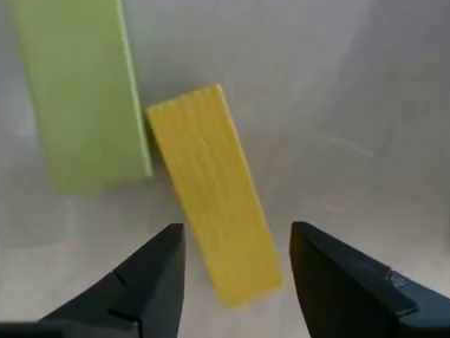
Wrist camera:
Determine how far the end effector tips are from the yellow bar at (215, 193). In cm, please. The distance separating the yellow bar at (215, 193) from the fingertips is 1.7cm.
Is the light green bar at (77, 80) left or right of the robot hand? For alignment with the light green bar at (77, 80), the direction of travel is left.
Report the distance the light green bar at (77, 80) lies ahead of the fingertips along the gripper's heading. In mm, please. Along the tool axis, the light green bar at (77, 80) sits beyond the tool tip by 13mm.
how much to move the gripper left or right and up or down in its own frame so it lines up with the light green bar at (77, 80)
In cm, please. The in-plane displacement from the gripper axis to the light green bar at (77, 80) amounts to 4.7cm to the left and 4.4cm up.
